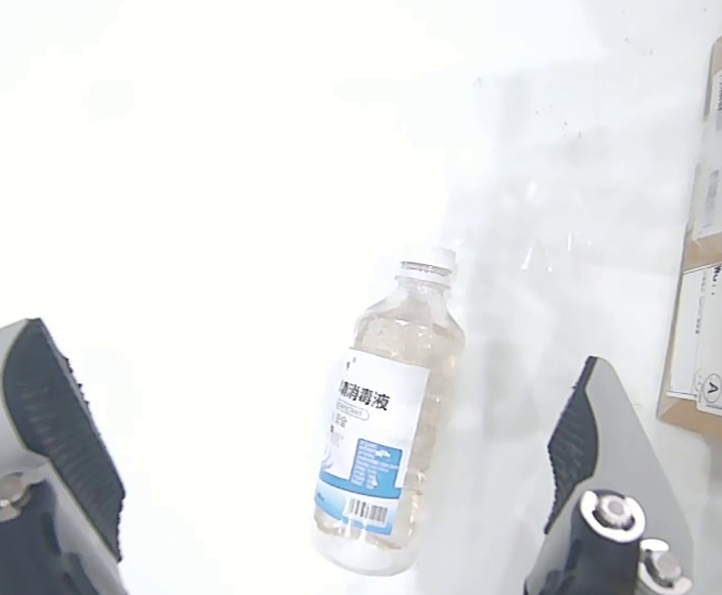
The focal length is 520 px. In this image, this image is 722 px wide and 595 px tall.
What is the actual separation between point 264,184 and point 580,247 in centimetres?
20.5

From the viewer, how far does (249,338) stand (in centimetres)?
33.9

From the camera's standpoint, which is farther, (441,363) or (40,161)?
(40,161)

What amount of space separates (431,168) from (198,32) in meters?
0.182

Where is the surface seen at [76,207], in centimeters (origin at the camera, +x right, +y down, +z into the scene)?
(-19.5, -6.2, 34.6)

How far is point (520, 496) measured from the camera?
1.079ft

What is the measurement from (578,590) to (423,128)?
12.18 inches

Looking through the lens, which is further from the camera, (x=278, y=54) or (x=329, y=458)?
(x=278, y=54)

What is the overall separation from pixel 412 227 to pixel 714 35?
222 mm

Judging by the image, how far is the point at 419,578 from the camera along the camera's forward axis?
12.87 inches

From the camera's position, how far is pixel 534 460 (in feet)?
1.083

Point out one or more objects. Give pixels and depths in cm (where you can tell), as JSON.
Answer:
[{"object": "white tabletop", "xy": [212, 30], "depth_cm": 35.1}, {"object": "clear plastic bottle", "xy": [389, 423]}]

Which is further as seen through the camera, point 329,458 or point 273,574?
point 273,574

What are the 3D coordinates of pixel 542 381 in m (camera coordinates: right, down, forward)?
(0.114, 0.053, 0.333)

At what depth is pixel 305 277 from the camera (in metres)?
0.341

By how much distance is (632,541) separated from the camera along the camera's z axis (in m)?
0.082

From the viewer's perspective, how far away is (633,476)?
0.097m

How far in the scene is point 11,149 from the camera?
0.348m
